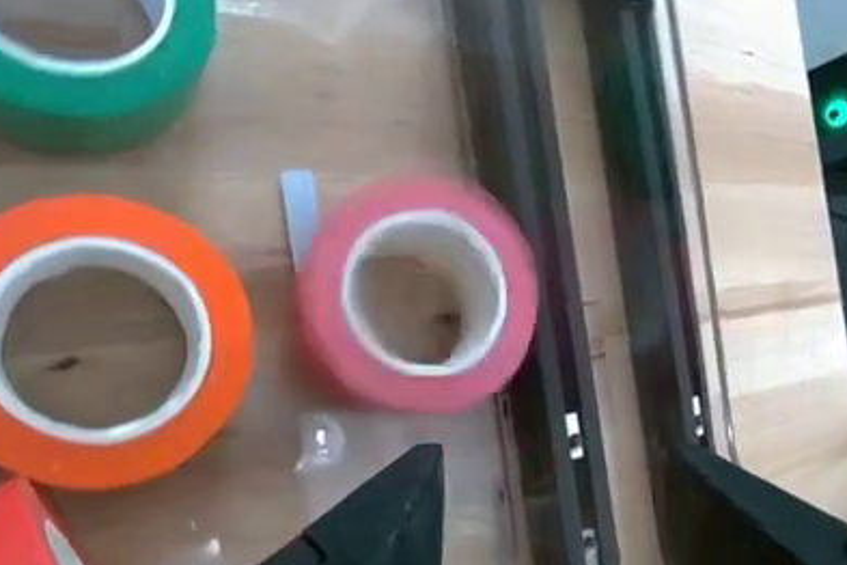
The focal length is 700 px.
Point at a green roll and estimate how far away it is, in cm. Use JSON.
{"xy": [65, 104], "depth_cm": 14.7}
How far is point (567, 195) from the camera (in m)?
0.243
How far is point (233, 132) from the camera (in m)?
0.188
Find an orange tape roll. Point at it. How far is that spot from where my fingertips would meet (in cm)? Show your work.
Where the fingertips would meet: at (564, 468), depth ≈ 10.9 cm
Orange tape roll: at (50, 238), depth ≈ 14.1 cm
Ahead = object depth - fingertip depth = 14.1 - 10.9 = 3.2 cm
Right of the fingertips ≈ -10.1 cm
Down from the fingertips ≈ -4.1 cm
Total distance = √(ahead² + right² + down²) = √(3.2² + (-10.1)² + (-4.1)²) = 11.4 cm
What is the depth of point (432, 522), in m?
0.092
